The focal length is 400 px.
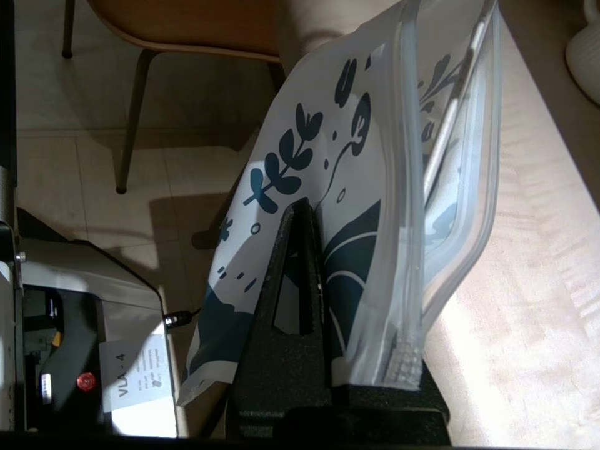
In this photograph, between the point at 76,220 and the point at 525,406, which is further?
the point at 76,220

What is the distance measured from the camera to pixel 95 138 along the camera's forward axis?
1.03 m

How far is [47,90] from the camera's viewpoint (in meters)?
1.03

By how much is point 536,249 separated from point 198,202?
886 mm

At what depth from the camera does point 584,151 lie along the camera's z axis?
0.37 metres

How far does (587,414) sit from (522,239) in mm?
119

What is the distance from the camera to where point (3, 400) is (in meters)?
0.27

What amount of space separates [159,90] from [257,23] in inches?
24.94

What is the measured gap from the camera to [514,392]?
247mm

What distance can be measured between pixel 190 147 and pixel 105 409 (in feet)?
2.36

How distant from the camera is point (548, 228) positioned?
0.31 metres

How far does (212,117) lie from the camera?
3.867 ft

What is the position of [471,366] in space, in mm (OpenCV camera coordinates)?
(103, 85, 245)

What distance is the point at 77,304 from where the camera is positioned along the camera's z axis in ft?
2.11

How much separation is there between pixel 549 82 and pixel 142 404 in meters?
0.69

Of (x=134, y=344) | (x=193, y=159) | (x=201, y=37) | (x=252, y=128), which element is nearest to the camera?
(x=201, y=37)

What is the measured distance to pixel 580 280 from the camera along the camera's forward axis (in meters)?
0.31

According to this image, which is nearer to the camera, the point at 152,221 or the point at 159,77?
the point at 152,221

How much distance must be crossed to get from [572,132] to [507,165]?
0.348ft

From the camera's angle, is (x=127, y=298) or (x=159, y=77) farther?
(x=159, y=77)

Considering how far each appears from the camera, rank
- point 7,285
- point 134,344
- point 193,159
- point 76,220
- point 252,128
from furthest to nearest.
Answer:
point 252,128 → point 193,159 → point 76,220 → point 134,344 → point 7,285

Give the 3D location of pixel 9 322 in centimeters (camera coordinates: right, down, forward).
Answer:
(-22.9, 7.7, 30.2)

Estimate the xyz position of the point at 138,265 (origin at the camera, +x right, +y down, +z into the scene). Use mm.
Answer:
(-388, 96, 943)
